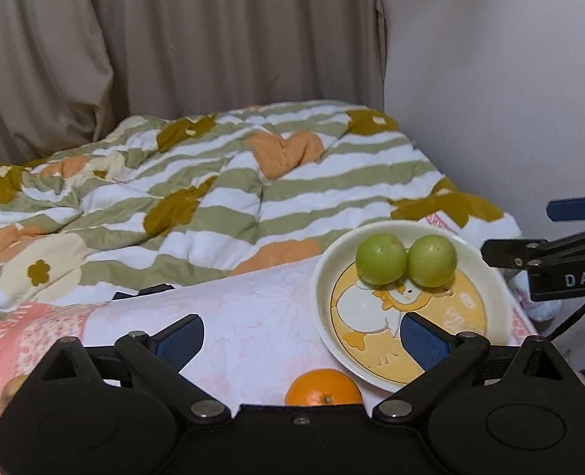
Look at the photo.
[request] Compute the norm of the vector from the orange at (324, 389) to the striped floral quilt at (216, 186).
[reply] around 599 mm
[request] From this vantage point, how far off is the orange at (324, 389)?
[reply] around 207 mm
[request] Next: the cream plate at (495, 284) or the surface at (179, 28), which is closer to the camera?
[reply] the cream plate at (495, 284)
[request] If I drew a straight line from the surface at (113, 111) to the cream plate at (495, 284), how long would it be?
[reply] around 1410 mm
